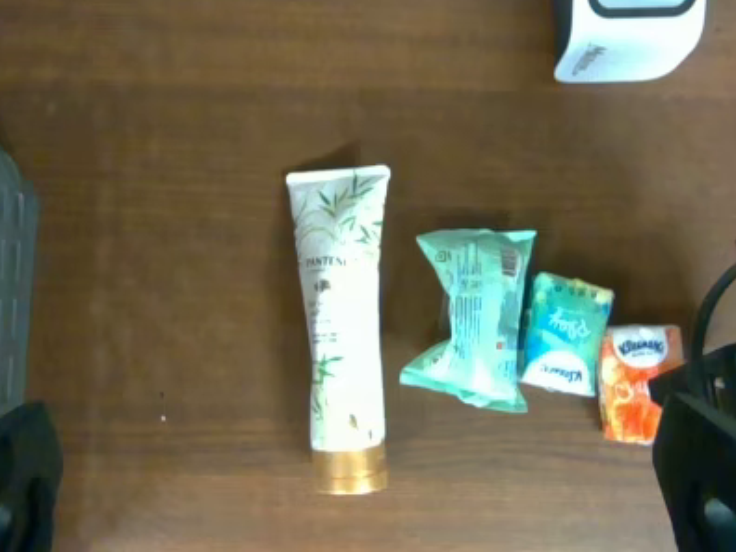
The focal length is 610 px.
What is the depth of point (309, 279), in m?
0.401
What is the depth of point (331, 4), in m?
0.462
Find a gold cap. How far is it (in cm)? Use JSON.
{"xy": [350, 471], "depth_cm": 37.8}
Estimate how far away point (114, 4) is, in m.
0.459
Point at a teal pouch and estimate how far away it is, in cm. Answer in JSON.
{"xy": [478, 257], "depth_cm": 39.9}
